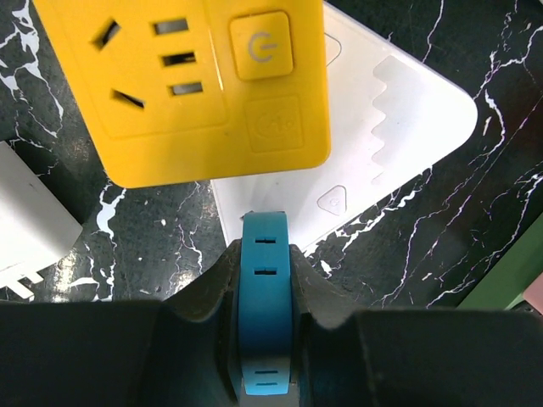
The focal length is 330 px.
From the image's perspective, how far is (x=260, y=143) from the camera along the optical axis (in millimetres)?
93

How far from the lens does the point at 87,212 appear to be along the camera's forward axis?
18.0 centimetres

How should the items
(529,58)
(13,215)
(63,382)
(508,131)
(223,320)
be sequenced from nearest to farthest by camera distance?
(63,382)
(223,320)
(13,215)
(529,58)
(508,131)

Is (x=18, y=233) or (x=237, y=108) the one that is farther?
(x=18, y=233)

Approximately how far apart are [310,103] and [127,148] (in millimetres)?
53

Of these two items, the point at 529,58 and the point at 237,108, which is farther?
the point at 529,58

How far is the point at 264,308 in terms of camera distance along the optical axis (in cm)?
9.5

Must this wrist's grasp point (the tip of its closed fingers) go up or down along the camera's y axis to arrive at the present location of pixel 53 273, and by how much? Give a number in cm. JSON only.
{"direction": "down", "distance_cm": 2.0}

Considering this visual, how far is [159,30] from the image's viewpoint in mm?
79

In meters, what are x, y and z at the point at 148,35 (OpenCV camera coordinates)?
(-0.030, -0.041, 0.079)

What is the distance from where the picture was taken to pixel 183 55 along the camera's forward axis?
0.083m

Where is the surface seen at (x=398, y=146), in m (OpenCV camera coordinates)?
(0.060, -0.029, 0.158)

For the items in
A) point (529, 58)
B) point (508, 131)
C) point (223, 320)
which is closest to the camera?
point (223, 320)

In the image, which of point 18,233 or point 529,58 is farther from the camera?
point 529,58

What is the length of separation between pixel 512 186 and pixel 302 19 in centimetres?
21.0

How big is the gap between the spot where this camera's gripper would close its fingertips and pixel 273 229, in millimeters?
29

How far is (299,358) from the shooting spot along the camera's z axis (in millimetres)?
84

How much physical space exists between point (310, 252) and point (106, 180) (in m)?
0.129

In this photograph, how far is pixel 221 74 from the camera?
83mm

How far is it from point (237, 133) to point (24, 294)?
0.529 ft

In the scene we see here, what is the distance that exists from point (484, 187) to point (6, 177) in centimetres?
26.7

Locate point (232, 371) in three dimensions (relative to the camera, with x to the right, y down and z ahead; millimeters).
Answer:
(-10, 43, 85)

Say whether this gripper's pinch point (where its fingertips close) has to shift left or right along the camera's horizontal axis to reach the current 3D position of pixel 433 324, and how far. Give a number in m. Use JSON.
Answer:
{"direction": "right", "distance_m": 0.018}

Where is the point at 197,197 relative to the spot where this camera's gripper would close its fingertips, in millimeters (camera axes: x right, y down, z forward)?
(-40, -25, 37)

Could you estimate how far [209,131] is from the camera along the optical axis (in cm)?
9.0

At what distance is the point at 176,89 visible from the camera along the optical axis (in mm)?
86

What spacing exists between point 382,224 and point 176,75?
0.560ft
